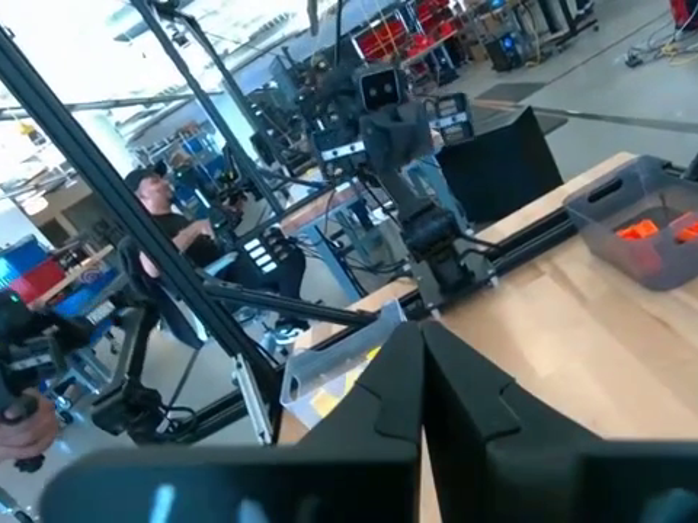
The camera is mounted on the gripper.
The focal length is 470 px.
For this image, determine the depth of the surface at (150, 96).
1. 4.6 m 2. 21.2 m 3. 9.9 m
1.
What's the distance from my viewpoint to the surface at (554, 26)?
1. 5.3 m 2. 3.7 m
1.
Can you tell if the surface at (518, 189) is closer to the camera than the surface at (650, 44)?
1. No 2. Yes
2.
Please report the distance between the lens and the surface at (495, 131).
1. 2.4 m 2. 1.4 m 3. 4.3 m 4. 0.8 m
1.
